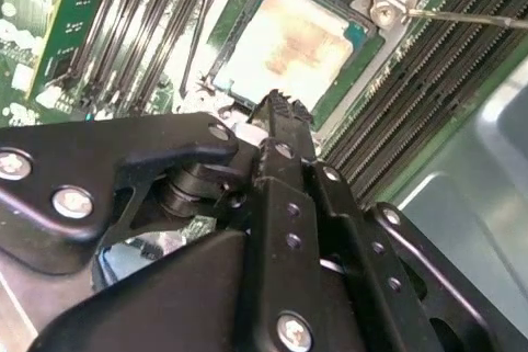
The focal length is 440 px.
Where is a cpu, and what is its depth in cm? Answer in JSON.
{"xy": [291, 48], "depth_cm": 17.6}
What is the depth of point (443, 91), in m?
0.192
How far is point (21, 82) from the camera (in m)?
0.195
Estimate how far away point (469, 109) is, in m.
0.200
